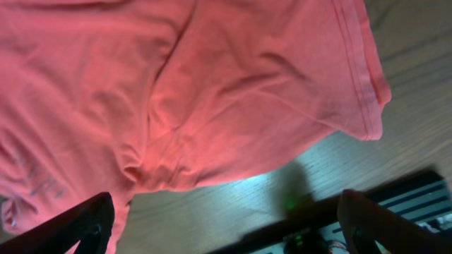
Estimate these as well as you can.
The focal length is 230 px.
**The cloth near x=170, y=94 left of the gripper?**
Yes.

**Give the along-axis distance from the fingertip plane to the cloth near x=170, y=94.**
~21.8 centimetres.

